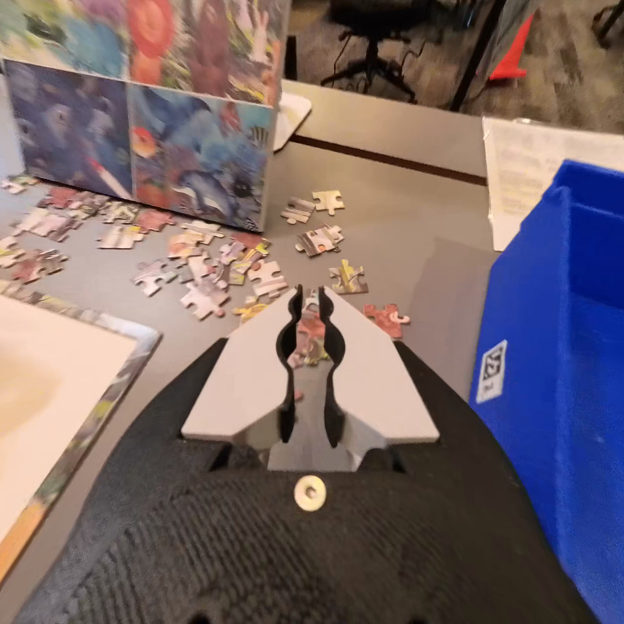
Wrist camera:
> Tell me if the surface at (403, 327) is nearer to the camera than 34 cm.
yes
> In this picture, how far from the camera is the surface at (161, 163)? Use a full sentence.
From the look of it, the surface at (161, 163) is 27.5 cm from the camera.
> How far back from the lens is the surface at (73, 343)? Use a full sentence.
Along the camera's viewing axis, the surface at (73, 343) is 21.8 cm out.
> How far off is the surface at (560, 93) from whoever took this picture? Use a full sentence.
From the look of it, the surface at (560, 93) is 199.5 cm from the camera.
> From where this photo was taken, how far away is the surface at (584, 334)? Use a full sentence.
The surface at (584, 334) sits 23.0 cm from the camera.
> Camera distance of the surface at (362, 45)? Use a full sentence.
Along the camera's viewing axis, the surface at (362, 45) is 229.4 cm out.
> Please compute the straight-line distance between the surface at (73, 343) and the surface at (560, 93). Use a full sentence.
From the surface at (73, 343) to the surface at (560, 93) it is 322.4 cm.
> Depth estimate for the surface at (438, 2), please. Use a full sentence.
The camera is separated from the surface at (438, 2) by 266.0 cm.
